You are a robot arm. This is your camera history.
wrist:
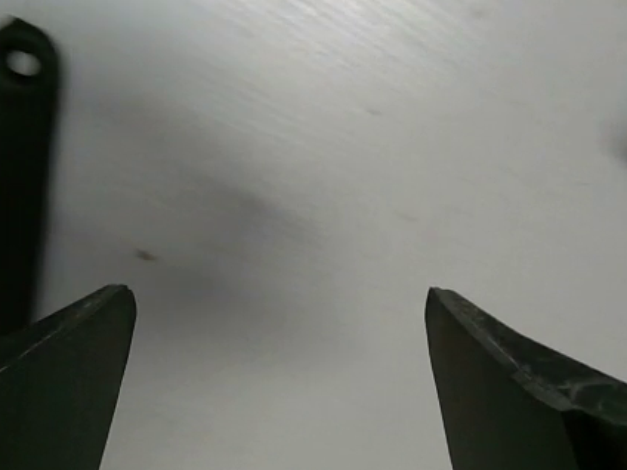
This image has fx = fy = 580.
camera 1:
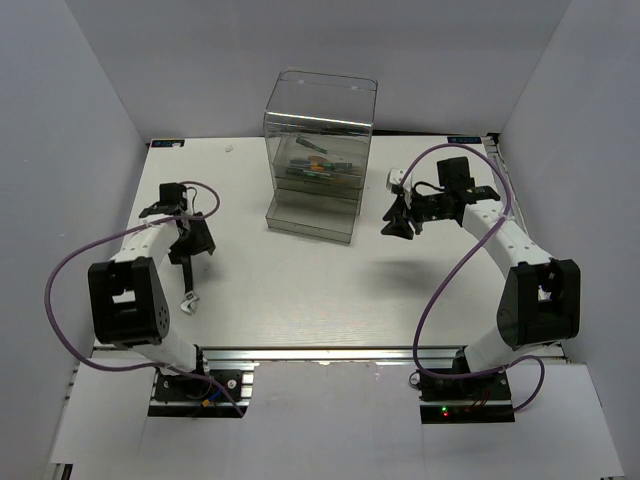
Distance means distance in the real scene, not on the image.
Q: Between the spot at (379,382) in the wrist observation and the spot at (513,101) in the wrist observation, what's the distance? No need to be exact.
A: Looks like 0.13 m.
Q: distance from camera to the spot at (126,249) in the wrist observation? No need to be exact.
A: About 0.22 m from the camera.
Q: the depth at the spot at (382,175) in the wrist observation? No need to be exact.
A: Approximately 0.23 m.
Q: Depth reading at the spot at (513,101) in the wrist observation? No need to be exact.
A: The spot at (513,101) in the wrist observation sits about 0.23 m away.
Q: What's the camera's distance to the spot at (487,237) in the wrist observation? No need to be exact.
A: Depth: 0.25 m.
